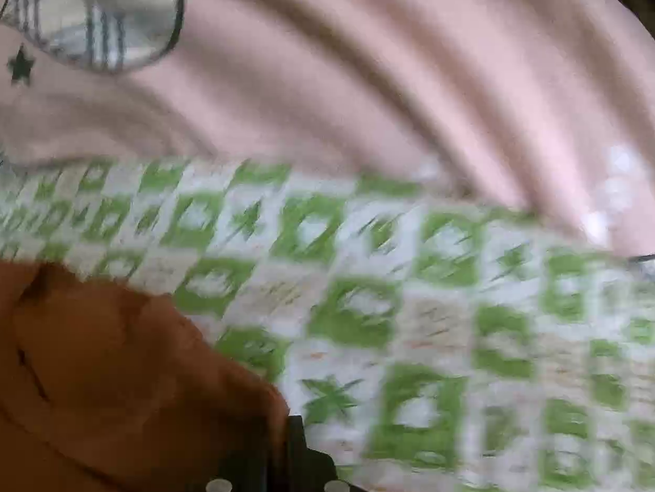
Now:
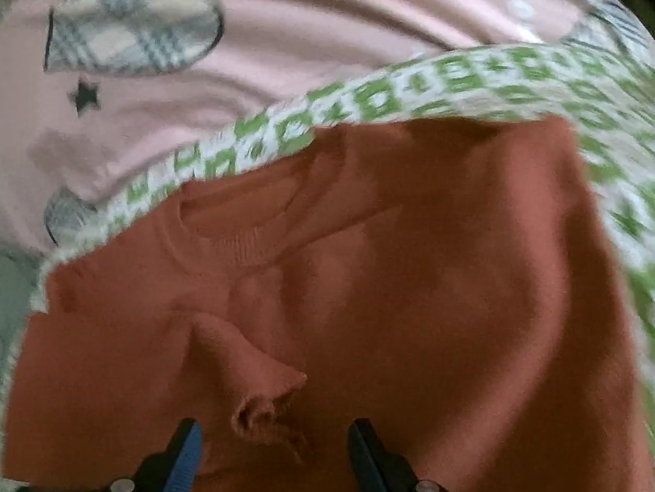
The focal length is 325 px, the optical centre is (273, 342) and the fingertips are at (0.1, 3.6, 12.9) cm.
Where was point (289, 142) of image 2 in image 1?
[180, 232]
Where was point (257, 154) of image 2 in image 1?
[144, 227]
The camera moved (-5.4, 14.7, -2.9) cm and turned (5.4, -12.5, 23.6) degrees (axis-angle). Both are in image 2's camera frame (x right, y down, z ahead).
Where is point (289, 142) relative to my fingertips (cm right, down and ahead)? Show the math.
Match in image 1: (180, 232)
Lens distortion: too large to triangulate
Estimated depth: about 25.0 cm
Right of the camera: about 1.4 cm
Down from the camera: about -17.9 cm
From the fingertips = (right, down, depth) - fingertips = (1.4, -17.9, 25.0) - (0.1, 3.6, 12.9) = (1.3, -21.5, 12.1) cm
If I closed now, would that point be between the fingertips? no
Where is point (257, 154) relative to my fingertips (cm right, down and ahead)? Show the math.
Match in image 1: (144, 227)
Lens distortion: too large to triangulate
Estimated depth: about 26.7 cm
Right of the camera: about -1.5 cm
Down from the camera: about -17.6 cm
From the fingertips = (right, down, depth) - fingertips = (-1.5, -17.6, 26.7) - (0.1, 3.6, 12.9) = (-1.6, -21.2, 13.8) cm
If I closed now, would that point be between the fingertips? no
